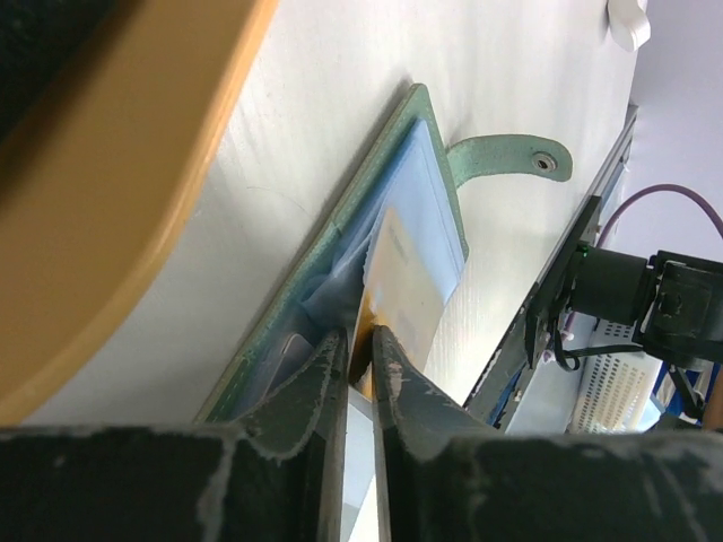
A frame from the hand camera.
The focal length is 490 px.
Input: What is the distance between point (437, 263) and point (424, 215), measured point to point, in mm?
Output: Around 30 mm.
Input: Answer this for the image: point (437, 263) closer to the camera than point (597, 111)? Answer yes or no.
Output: Yes.
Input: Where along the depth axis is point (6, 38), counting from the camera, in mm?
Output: Around 66 mm.
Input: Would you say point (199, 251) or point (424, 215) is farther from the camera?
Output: Point (424, 215).
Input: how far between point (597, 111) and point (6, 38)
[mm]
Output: Around 442 mm.
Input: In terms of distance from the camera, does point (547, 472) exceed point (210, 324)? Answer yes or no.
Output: No.
